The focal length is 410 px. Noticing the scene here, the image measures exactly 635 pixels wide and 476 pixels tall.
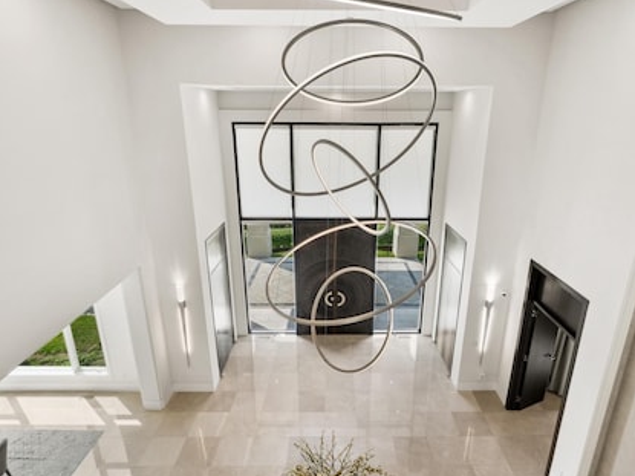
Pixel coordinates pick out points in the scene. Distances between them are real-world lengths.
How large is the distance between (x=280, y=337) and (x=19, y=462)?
16.0 ft

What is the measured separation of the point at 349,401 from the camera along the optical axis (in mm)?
7214

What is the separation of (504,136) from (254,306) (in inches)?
280

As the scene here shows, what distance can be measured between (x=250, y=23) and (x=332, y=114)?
2695mm

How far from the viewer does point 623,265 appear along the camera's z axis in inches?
159

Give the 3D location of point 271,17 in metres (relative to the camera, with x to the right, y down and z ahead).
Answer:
(-0.54, -2.69, 5.09)

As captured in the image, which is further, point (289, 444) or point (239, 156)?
point (239, 156)

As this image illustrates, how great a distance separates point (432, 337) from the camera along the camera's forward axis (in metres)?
9.21

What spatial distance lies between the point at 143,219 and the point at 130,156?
97 centimetres

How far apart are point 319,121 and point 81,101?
4067mm

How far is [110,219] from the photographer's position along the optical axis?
5.73 metres

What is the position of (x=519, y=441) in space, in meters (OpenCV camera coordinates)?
(3.21, 3.22, 6.17)

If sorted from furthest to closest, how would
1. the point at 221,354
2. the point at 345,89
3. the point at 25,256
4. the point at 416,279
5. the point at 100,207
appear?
the point at 416,279, the point at 221,354, the point at 345,89, the point at 100,207, the point at 25,256

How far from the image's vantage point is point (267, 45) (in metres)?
5.81

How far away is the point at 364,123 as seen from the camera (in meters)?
7.84

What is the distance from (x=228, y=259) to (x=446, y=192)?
4741mm

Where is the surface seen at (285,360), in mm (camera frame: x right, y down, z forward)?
(-643, 2582, 8552)

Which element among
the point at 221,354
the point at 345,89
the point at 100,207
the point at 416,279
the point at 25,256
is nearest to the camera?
the point at 25,256

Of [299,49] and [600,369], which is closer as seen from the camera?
[600,369]

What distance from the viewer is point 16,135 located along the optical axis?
409 cm

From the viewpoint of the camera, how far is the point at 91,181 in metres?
5.28

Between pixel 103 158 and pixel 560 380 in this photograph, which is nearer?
pixel 103 158

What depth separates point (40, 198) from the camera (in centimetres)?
437
